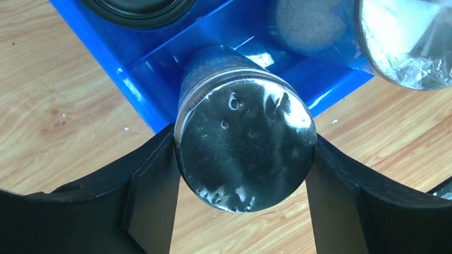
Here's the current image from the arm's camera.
the silver lid at [245, 139] camera distance (metres): 0.115
